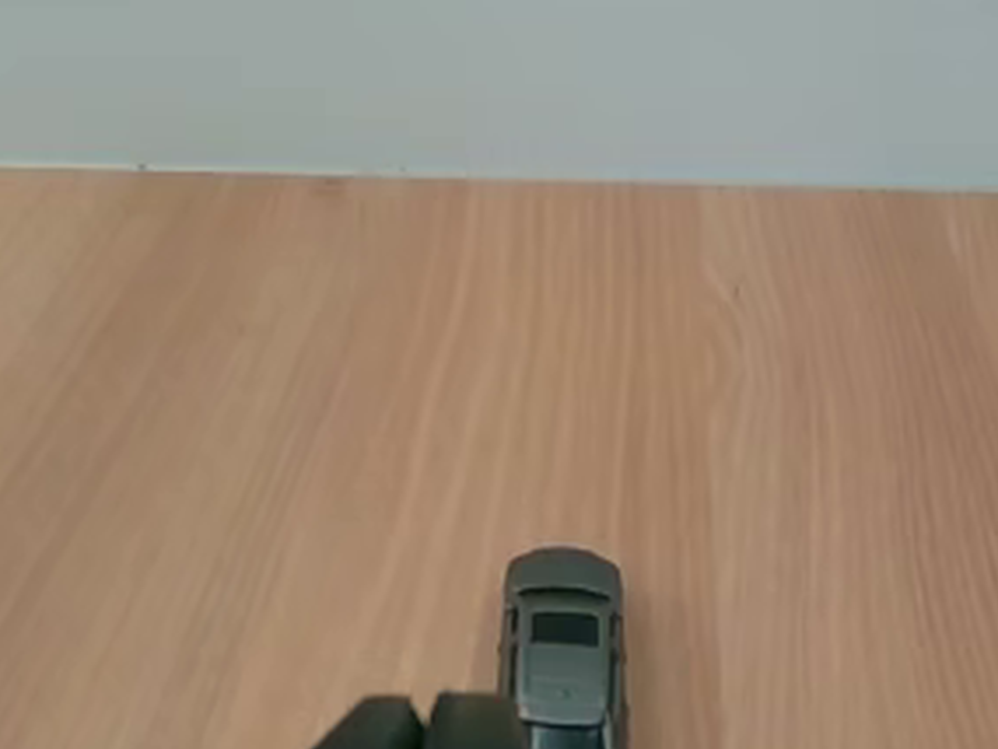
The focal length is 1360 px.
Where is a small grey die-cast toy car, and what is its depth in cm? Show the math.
Location: (558, 610)
Edge pixels: (502, 684), (624, 677)
Apparent size = sqrt((624 - 502)**2 + (684 - 677)**2) = 122 px
Physical size ~ 2.4 cm
Depth = focal length * physical size / apparent size = 1360 * 2.4 / 122 = 26.8 cm
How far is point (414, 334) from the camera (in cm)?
40.6
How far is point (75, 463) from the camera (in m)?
0.354
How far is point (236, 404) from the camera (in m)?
0.377
